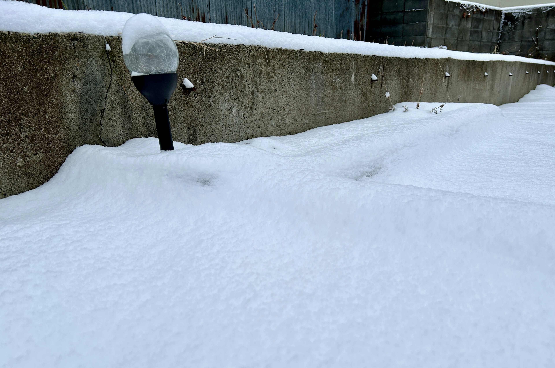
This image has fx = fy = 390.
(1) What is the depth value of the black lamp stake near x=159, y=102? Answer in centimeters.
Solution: ~76.5 centimeters
